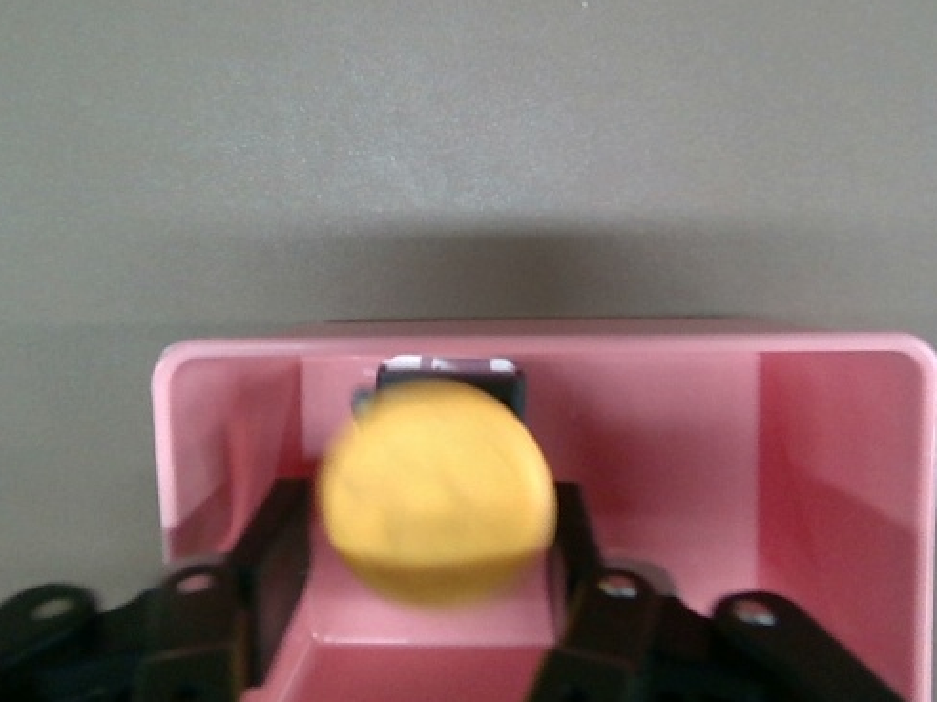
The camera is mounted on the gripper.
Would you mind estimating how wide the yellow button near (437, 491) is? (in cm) About 4.1 centimeters
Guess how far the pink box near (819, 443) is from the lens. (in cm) About 17.4 centimeters
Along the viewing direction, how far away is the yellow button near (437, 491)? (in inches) About 5.0 inches
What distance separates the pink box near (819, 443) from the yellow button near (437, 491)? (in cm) About 9.9 centimeters
